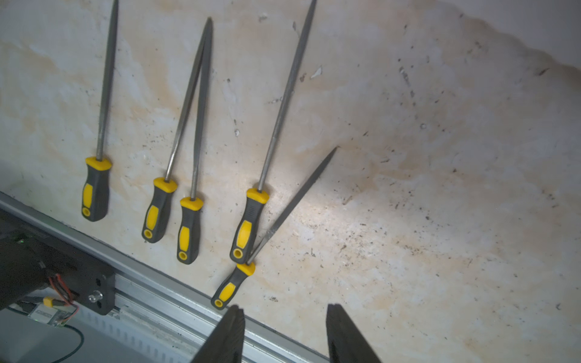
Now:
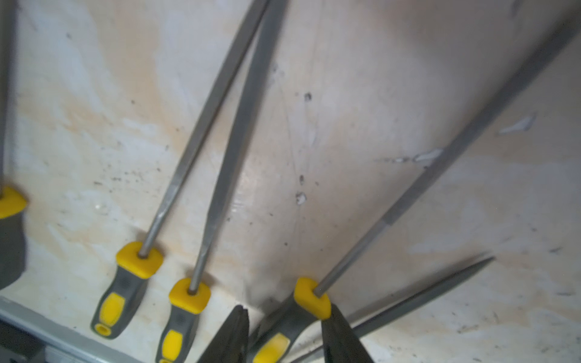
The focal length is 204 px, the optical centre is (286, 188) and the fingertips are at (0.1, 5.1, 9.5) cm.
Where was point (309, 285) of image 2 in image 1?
[253, 187]
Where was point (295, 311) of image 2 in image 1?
[250, 203]
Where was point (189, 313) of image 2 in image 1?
[192, 210]
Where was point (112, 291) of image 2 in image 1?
[152, 205]
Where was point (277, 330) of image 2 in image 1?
[243, 219]
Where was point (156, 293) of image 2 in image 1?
[175, 213]
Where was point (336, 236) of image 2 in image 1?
[259, 151]
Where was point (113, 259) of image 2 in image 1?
[152, 193]
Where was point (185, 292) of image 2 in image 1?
[188, 200]
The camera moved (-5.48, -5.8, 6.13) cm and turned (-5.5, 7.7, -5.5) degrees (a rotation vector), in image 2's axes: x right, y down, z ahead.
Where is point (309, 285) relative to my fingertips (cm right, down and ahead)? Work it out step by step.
In image 1: (253, 187)
Lens distortion: small
With the camera's turn undone = (253, 187) rotated by (5.5, -7.7, 5.5) degrees = (225, 162)
Disparity in y = 162 - 285 = -123 px
Pixels from centre = 162 - 188 = -26 px
Depth = (focal length * move down - pixels from centre * move ahead) / disparity = (204 * (-5.8) - (-26) * 6.13) / (-123) = (-1183.2 - (-159.38)) / (-123) = -1023.82 / (-123) = 8.3 cm
Right of the camera: about 0.9 cm
Down from the camera: about 3.7 cm
Offset = (right, down, depth) - fingertips = (0.9, 3.7, 8.3) - (0.1, 5.1, 9.5) = (0.8, -1.4, -1.2) cm
Would the fingertips close on that exact spot? maybe
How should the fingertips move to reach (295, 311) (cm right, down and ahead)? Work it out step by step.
In image 1: (250, 203)
Lens distortion: small
With the camera's turn undone = (250, 203) rotated by (5.5, -7.7, 5.5) degrees = (221, 179)
Disparity in y = 179 - 311 = -132 px
Pixels from centre = 179 - 188 = -9 px
Depth = (focal length * move down - pixels from centre * move ahead) / disparity = (204 * (-5.8) - (-9) * 6.13) / (-132) = (-1183.2 - (-55.17)) / (-132) = -1128.03 / (-132) = 8.5 cm
Right of the camera: about 0.4 cm
Down from the camera: about 4.8 cm
Offset = (right, down, depth) - fingertips = (0.4, 4.8, 8.5) - (0.1, 5.1, 9.5) = (0.3, -0.3, -1.0) cm
Would the fingertips close on that exact spot? yes
